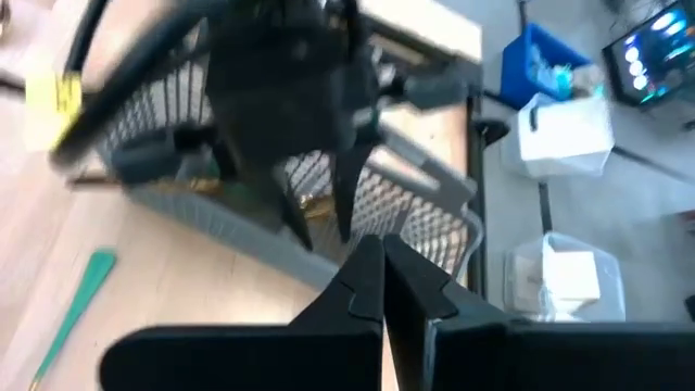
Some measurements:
[request] Measure how far pixel (294, 146) and pixel (471, 193) are from each other.
1) 0.3 metres
2) 0.2 metres
[reply] 2
[request] When you look at this picture and think about how far things are from the camera, which would you say is nearer, pixel (674, 279) or pixel (592, 29)?
1) pixel (592, 29)
2) pixel (674, 279)
[reply] 2
[request] Range to pixel (471, 193)?
1) 2.5 metres
2) 0.3 metres
3) 1.2 metres
4) 0.6 metres
[reply] 2
[request] Compare pixel (213, 250) with pixel (294, 146): which one is closer to the camera?
1) pixel (294, 146)
2) pixel (213, 250)
[reply] 1
[request] is pixel (677, 164) further away than 6 metres from cam
1) No
2) Yes
[reply] 1
[request] What's the as-the-crow-flies distance from pixel (674, 279) to pixel (592, 29)?
1) 20.2 metres
2) 4.4 metres
3) 9.4 metres
4) 2.1 metres
[reply] 4
